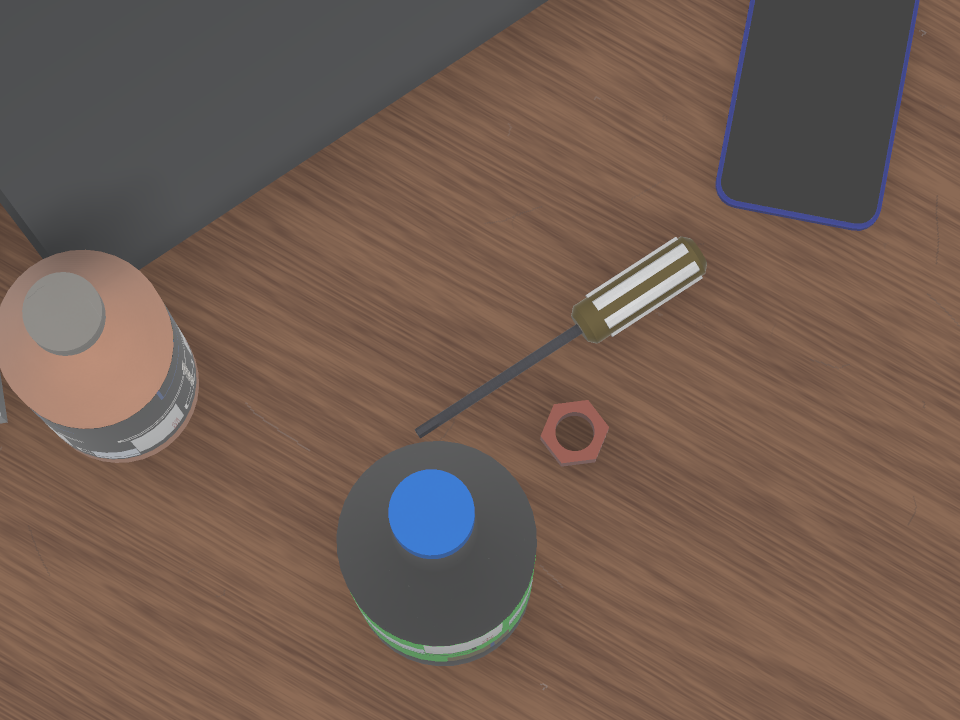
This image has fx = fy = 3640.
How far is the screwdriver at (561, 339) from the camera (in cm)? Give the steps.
Actual span ≈ 14.5 cm
Edges: (417, 434), (700, 250)
Apparent span = √((700 - 417)² + (434 - 250)²) = 338 px
Depth = focal length × actual span / apparent span = 3640 × 14.5 / 338 = 156.2 cm
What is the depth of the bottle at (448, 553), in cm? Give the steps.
Actual span ≈ 7.5 cm
Edges: (337, 553), (535, 553)
Apparent span = 535 - 337 = 198 px
Depth = focal length × actual span / apparent span = 3640 × 7.5 / 198 = 137.9 cm
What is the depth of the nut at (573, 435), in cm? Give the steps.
Actual span ≈ 3.0 cm
Edges: (561, 465), (588, 400)
Apparent span = √((588 - 561)² + (465 - 400)²) = 70 px
Depth = focal length × actual span / apparent span = 3640 × 3.0 / 70 = 156.0 cm
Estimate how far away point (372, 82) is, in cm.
152.5
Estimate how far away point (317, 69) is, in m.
1.44
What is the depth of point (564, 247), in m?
1.58
